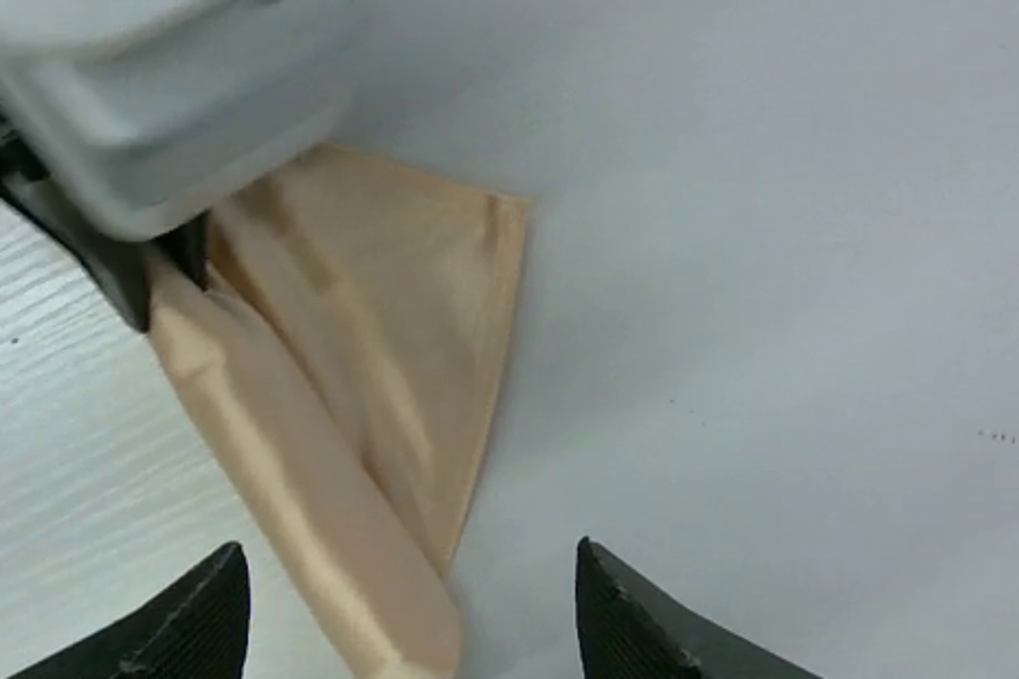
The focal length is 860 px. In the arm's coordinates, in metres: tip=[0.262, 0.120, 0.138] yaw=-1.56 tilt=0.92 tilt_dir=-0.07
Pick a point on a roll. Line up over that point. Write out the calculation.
Roll: at (389, 651)
Spot straight below the gripper: (373, 543)
Gap right in the picture ≈ 0.005 m
Gap up in the picture ≈ -0.031 m
Picture right, in the arm's axes = (cos(yaw), sin(yaw)) = (cos(-1.56), sin(-1.56)) = (0.011, -1.000)
Picture up, in the arm's axes = (-sin(yaw), cos(yaw)) = (1.000, 0.011)
Move = gap right × picture right + gap up × picture up = 0.005 × (0.011, -1.000) + (-0.031) × (1.000, 0.011) = (-0.031, -0.005) m
Target = tip + move = (0.262, 0.120) + (-0.031, -0.005) = (0.231, 0.115) m
Length of the move = √((-0.031)² + (-0.005)²) = 0.031 m
Lined up before the move (within 0.02 m)? 0.031 ≥ 0.02, so no
